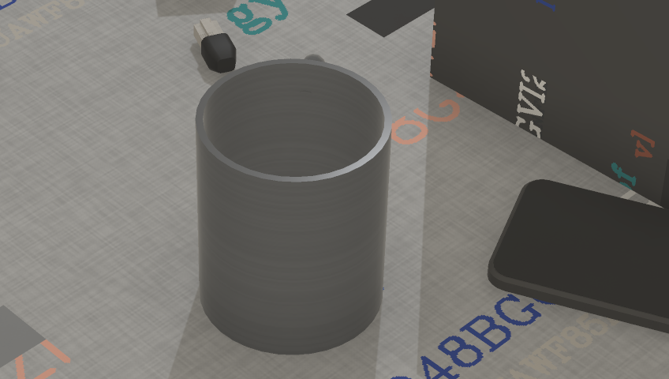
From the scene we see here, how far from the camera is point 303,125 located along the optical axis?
88.1 centimetres

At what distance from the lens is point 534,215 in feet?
3.023

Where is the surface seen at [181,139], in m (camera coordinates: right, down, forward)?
(-0.070, -0.023, 0.968)

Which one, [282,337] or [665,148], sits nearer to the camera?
[282,337]

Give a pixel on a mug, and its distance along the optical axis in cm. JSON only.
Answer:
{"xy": [292, 230], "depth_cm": 82.0}

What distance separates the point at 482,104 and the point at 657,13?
0.129 metres

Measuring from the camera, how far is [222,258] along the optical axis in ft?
2.772

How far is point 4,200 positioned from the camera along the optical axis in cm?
93.3

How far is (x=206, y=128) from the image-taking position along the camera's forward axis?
33.29 inches

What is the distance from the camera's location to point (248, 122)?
874 mm

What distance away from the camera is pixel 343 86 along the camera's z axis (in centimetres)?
86.0

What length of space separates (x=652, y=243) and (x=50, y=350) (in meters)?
0.262

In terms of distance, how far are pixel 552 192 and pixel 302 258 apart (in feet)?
0.502

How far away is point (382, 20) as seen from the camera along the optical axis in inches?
41.03

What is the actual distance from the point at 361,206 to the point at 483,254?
0.343ft

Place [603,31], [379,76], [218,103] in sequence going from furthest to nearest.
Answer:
[379,76] > [603,31] > [218,103]

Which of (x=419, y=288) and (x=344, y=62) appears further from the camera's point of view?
(x=344, y=62)

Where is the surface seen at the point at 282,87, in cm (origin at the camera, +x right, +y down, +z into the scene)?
(-2.1, -4.2, 86.8)
